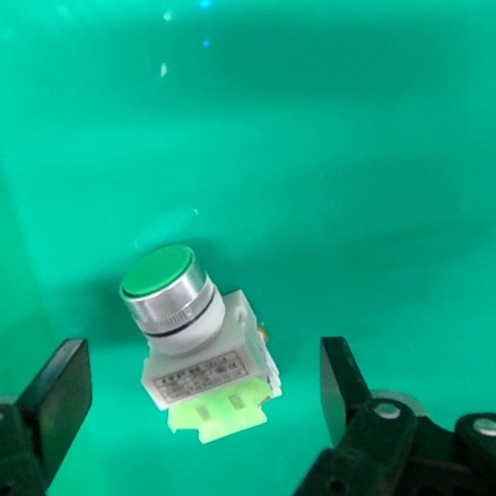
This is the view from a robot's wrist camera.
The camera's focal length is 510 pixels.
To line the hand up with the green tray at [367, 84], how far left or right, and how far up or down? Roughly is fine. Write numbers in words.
five centimetres right, nine centimetres up
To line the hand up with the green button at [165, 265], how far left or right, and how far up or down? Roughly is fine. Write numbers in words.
one centimetre left, four centimetres up
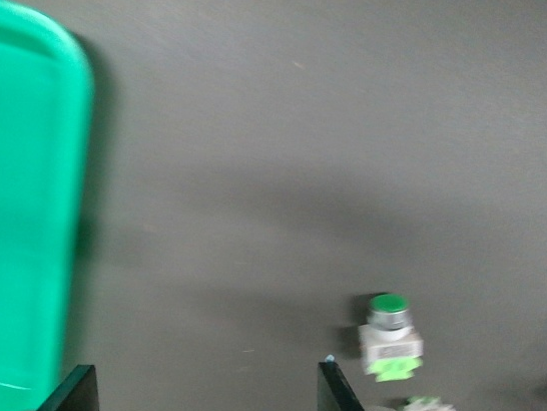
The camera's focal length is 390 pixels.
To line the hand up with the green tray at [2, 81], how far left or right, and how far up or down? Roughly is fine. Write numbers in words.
fourteen centimetres left, sixteen centimetres up
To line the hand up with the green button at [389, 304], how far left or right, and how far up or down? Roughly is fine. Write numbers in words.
thirteen centimetres right, zero centimetres up
